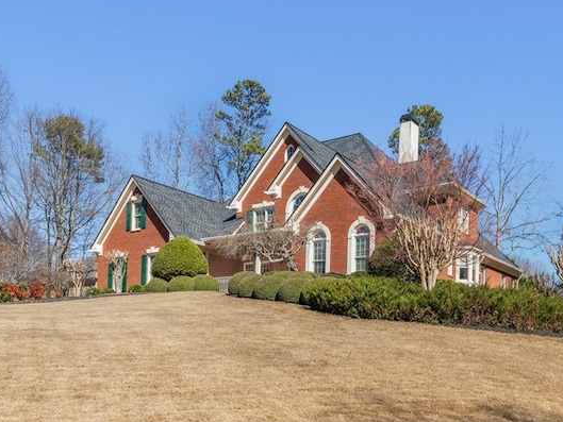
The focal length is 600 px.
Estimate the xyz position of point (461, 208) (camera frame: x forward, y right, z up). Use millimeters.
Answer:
(21020, 6307, 75)

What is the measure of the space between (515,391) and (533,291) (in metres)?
8.02

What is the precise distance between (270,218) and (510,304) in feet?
46.4

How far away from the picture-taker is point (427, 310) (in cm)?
1483

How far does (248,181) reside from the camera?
93.5 ft

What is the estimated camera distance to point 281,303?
18.5m

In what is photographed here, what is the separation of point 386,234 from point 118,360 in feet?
43.6

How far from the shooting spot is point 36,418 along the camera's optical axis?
6890mm

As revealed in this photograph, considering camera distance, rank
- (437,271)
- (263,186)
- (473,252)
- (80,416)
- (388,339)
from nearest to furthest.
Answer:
(80,416) → (388,339) → (437,271) → (473,252) → (263,186)

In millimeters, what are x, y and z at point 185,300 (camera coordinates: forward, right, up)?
(20048, -3160, -2954)

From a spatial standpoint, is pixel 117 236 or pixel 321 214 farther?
pixel 117 236

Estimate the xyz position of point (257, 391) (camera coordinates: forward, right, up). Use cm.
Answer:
(818, -33, -245)

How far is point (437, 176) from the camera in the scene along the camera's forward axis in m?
21.0

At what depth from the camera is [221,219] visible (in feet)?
106

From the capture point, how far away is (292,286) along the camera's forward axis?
18742mm

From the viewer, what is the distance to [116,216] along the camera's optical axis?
32.0m

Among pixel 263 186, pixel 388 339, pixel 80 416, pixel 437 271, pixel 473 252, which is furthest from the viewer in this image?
pixel 263 186

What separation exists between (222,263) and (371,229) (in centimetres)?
988

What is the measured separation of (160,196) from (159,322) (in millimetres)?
17311

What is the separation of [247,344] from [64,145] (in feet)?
102

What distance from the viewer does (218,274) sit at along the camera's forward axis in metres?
29.6

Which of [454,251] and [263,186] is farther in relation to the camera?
[263,186]

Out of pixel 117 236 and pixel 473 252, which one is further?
pixel 117 236
